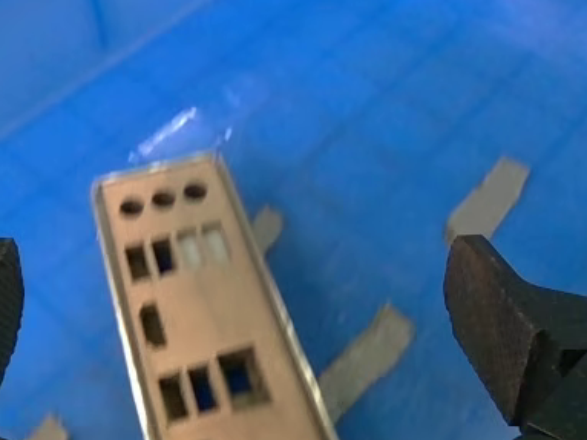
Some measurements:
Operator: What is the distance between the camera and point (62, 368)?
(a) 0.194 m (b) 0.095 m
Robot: (a)
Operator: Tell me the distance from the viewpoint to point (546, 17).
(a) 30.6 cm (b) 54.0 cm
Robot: (a)
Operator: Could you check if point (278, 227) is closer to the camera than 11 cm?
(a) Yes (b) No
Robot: (b)
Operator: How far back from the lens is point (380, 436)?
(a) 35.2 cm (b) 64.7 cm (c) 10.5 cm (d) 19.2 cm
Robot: (d)
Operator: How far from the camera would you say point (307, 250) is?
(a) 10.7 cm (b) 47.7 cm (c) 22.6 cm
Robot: (c)
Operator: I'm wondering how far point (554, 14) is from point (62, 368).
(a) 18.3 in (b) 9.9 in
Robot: (b)
